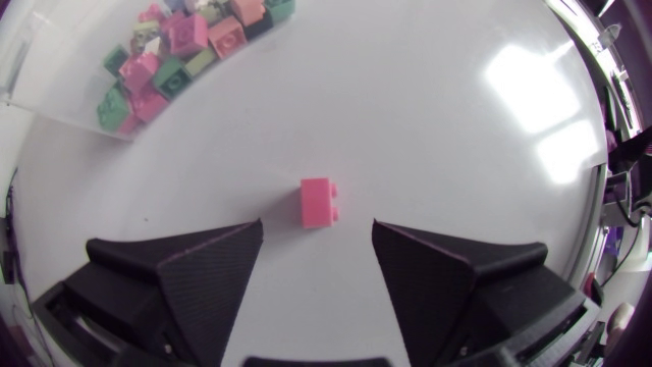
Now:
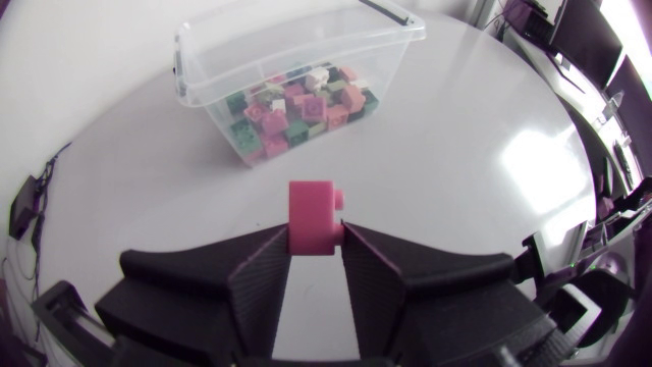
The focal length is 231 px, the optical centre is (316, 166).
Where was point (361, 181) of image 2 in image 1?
[271, 124]
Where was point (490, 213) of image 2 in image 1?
[493, 152]
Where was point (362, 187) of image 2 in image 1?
[273, 133]
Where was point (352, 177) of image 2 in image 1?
[258, 120]
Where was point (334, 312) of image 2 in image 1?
[260, 327]
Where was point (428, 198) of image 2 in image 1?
[390, 135]
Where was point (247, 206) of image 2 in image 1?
[135, 193]
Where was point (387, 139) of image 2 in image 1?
[314, 50]
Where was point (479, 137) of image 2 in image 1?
[463, 38]
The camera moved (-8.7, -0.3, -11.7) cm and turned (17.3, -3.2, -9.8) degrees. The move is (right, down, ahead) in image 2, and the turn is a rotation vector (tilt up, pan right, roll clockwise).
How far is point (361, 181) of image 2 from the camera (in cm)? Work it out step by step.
Same point in image 1: (271, 124)
Lens distortion: small
Without the rotation = (271, 124) rotated by (-17.3, 3.2, 9.8) degrees = (286, 188)
Disparity in x = 286 - 361 = -75 px
Pixels from centre = 286 - 316 = -30 px
Depth = (focal length · move right - pixels from centre · move ahead) / disparity = (231 · (-8.7) - (-30) · (-11.7)) / (-75) = (-2009.7 - 351) / (-75) = -2360.7 / (-75) = 31.5 cm
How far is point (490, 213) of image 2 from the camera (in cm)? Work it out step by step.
Same point in image 1: (493, 152)
Lens distortion: too large to triangulate
Estimated depth ≈ 28.6 cm
